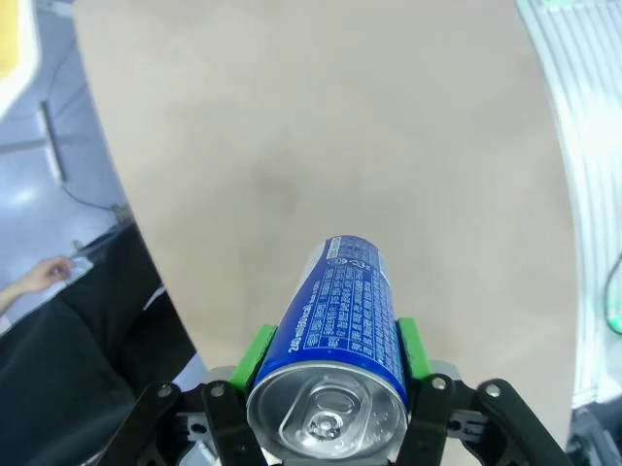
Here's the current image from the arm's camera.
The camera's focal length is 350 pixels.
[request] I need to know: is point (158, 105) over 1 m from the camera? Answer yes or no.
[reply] No.
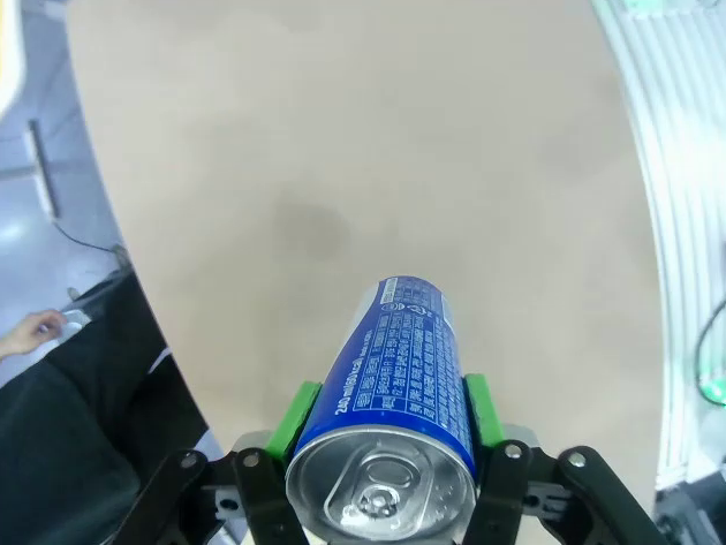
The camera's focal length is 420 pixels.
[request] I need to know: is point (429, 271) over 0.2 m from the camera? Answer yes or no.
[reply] Yes.
